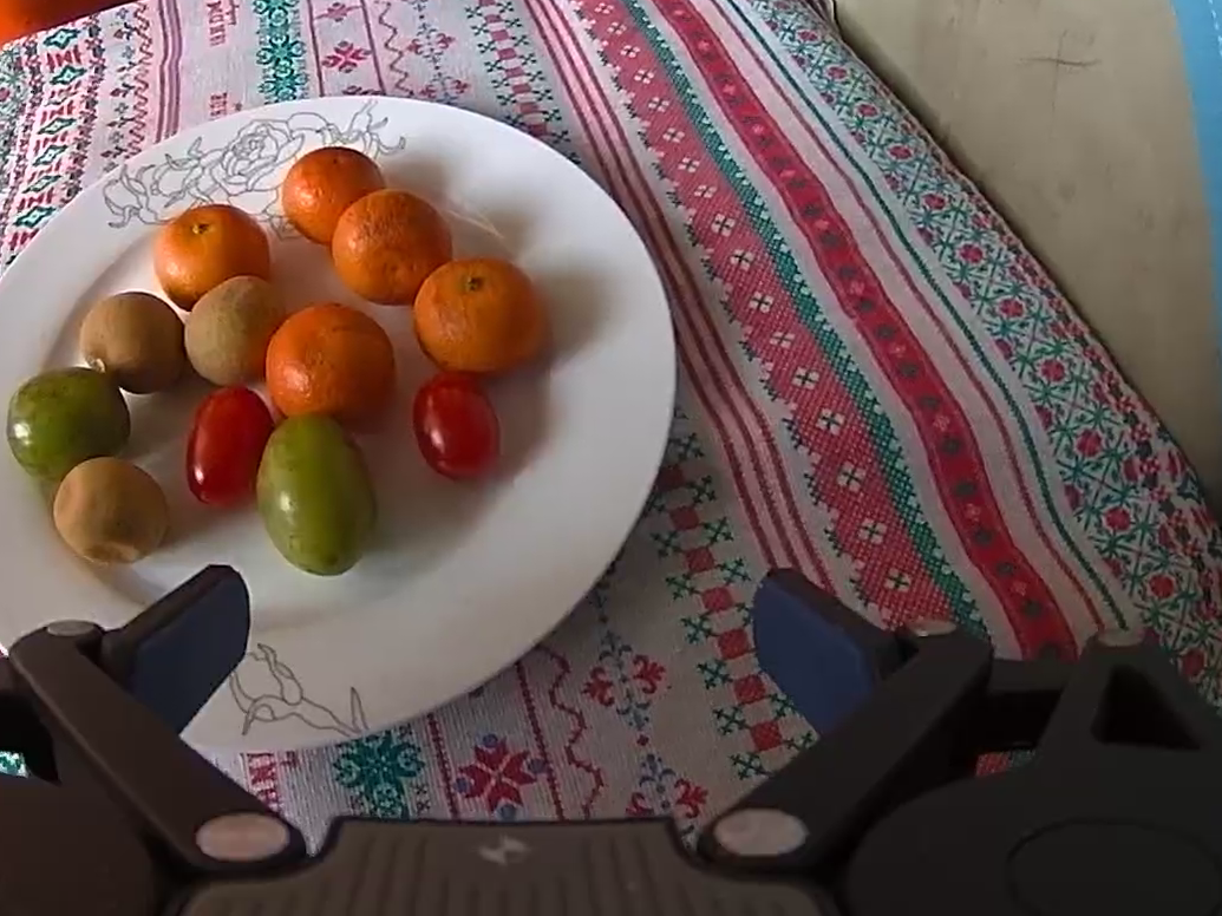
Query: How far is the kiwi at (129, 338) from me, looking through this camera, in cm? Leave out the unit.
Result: 21.7
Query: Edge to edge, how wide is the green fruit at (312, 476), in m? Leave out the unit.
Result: 0.026
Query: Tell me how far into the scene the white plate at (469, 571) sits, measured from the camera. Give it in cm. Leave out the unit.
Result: 19.3
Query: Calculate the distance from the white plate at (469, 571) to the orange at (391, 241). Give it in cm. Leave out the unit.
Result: 8.6
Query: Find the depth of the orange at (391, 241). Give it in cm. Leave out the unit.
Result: 22.2
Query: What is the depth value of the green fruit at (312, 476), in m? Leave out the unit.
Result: 0.186
